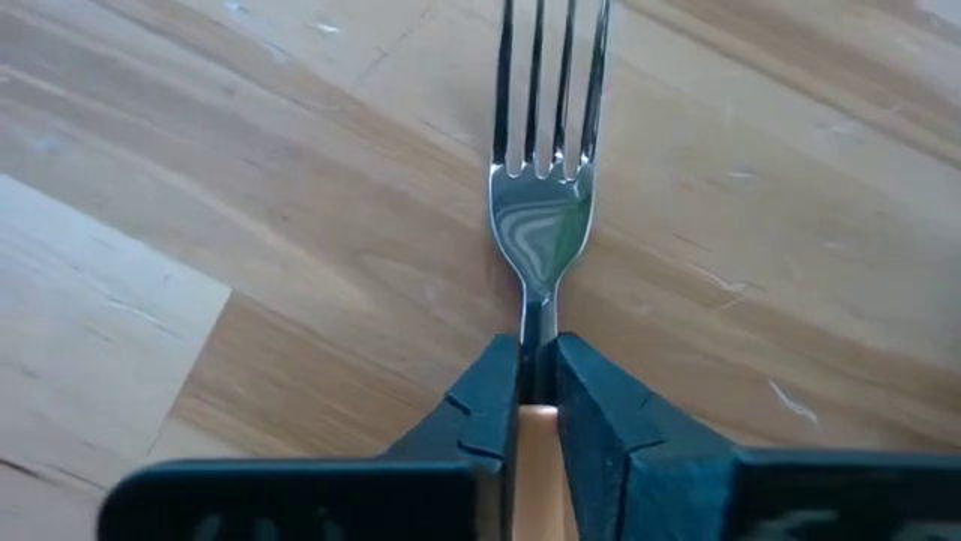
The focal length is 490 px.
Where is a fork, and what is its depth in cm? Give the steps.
Location: (542, 203)
Edge pixels: (489, 195), (592, 204)
Size in the image = √((592 - 489)² + (204 - 195)²) = 103 px
Actual size ≈ 2.2 cm
Depth = focal length × actual size / size in the image = 490 × 2.2 / 103 = 10.5 cm
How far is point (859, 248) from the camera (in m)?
0.11
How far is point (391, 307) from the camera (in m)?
0.11
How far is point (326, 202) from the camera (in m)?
0.11
